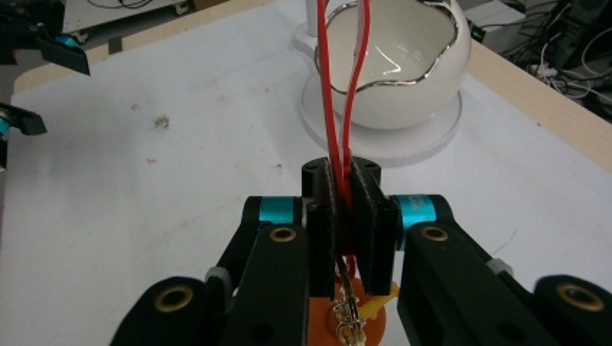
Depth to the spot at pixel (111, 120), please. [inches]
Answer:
Looks like 15 inches.
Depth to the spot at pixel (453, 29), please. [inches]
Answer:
Looks like 9 inches.
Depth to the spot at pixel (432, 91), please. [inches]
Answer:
Looks like 9 inches.
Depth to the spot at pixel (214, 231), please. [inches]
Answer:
Looks like 11 inches.
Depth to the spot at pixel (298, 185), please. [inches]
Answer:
Looks like 11 inches.
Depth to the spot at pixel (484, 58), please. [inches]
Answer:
Looks like 16 inches.
